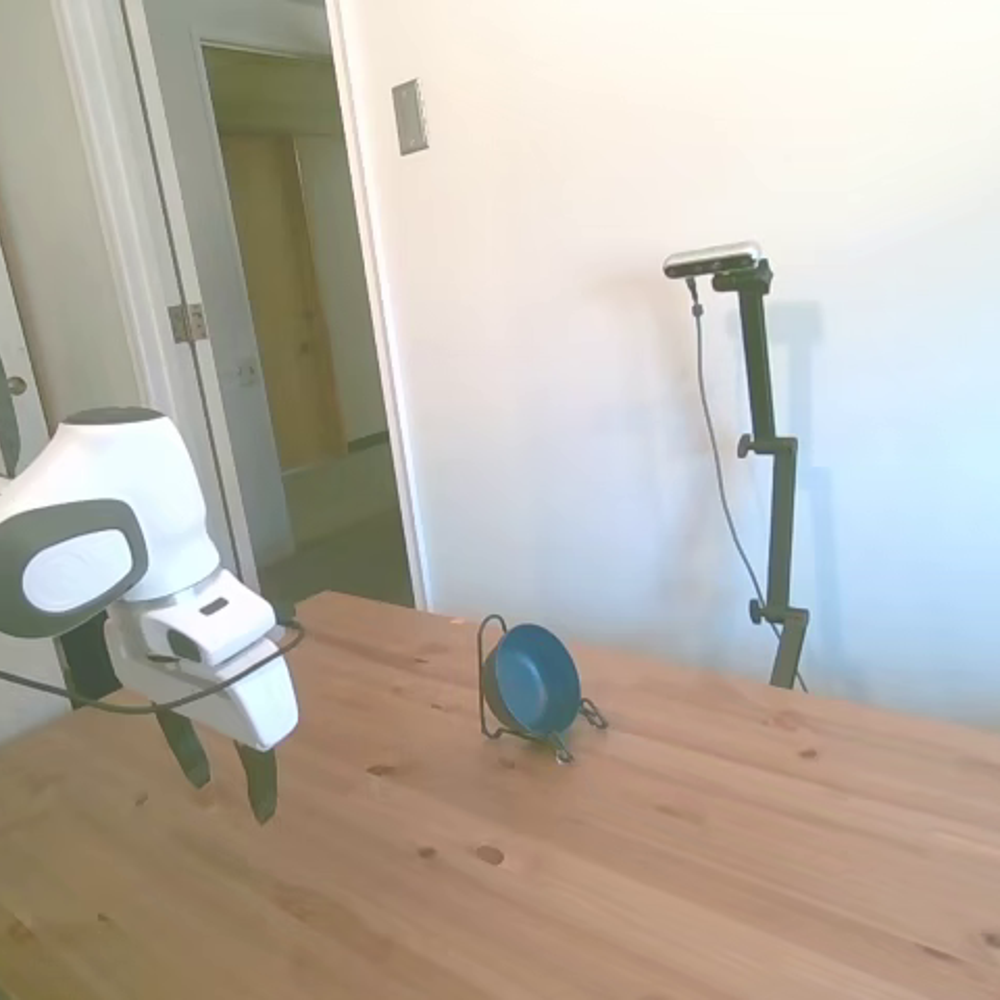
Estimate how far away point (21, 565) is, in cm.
50.0
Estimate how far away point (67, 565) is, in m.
0.518
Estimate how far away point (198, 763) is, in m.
0.729
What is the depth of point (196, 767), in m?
0.728
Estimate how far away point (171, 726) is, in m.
0.706
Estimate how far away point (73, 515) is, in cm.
52.3
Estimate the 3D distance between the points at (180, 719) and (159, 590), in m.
0.171
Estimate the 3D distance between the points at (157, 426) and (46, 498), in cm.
9.0
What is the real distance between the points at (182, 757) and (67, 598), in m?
0.254
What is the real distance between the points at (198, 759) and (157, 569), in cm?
22.9
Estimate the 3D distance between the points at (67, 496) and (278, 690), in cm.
20.1
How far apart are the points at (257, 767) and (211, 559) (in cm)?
17.3
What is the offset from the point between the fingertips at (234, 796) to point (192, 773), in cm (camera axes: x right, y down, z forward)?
-4.0, -1.6, 1.2
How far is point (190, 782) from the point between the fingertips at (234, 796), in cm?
4.5
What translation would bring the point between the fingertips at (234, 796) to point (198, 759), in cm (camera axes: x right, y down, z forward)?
-3.5, -2.7, 1.6
